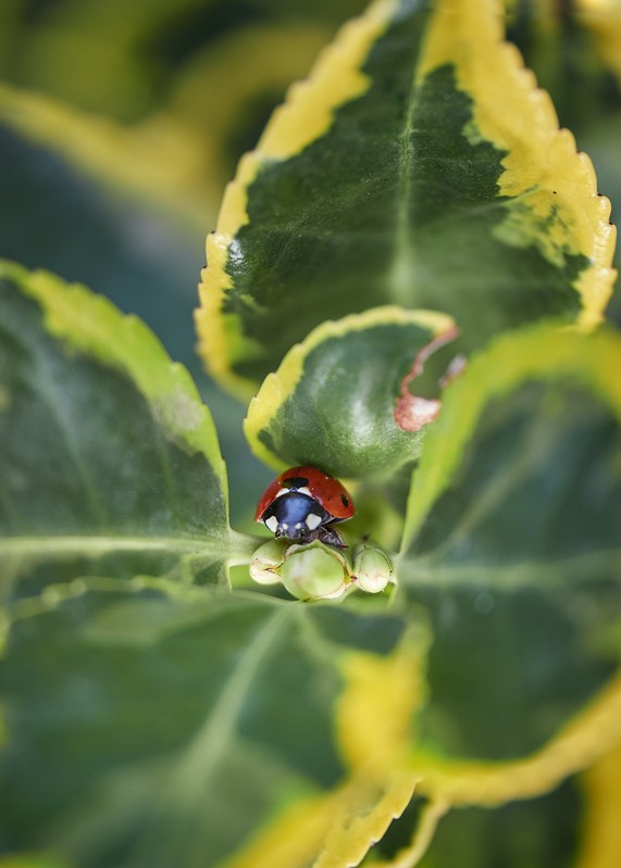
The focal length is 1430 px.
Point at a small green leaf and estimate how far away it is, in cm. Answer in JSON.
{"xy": [345, 394], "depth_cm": 8.3}
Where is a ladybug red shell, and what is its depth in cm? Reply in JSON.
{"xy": [305, 506], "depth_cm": 8.3}
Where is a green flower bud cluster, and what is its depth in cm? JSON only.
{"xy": [321, 568], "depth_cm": 7.8}
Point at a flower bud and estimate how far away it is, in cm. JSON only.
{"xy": [314, 571], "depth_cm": 7.8}
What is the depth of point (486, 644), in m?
0.074
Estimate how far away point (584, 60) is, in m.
0.090
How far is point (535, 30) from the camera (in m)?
0.089
